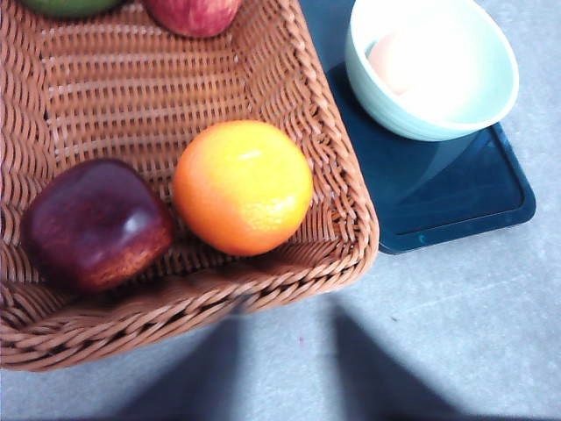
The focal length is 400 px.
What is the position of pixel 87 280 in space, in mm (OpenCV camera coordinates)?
(-91, 31, 179)

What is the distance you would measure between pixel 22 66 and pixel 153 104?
7.6cm

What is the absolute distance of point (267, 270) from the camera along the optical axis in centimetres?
21.3

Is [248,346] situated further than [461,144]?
No

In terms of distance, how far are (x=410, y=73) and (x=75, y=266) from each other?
0.300 meters

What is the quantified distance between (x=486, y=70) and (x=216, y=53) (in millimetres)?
216

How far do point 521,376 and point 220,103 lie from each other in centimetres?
28.9

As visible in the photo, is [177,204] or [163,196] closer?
[177,204]

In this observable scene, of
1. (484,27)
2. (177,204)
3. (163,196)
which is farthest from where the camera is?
(484,27)

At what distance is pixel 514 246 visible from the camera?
0.325m

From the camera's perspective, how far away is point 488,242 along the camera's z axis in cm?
31.9

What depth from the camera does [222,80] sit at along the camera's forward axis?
0.291 m

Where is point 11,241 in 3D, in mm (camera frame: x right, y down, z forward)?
(-130, 15, 186)

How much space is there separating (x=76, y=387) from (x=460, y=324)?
24.5cm

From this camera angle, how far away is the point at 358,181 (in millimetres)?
229

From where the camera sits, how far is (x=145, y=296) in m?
0.196

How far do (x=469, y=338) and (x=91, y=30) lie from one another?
33.9cm

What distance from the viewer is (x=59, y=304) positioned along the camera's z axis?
0.190m

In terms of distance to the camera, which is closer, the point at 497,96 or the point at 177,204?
the point at 177,204

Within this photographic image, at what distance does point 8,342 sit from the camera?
0.492 ft

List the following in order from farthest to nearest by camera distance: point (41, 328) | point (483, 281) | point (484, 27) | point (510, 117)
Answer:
1. point (510, 117)
2. point (484, 27)
3. point (483, 281)
4. point (41, 328)

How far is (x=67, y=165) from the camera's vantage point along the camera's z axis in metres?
0.238

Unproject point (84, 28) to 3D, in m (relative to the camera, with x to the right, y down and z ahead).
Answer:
(-0.141, -0.124, 0.273)
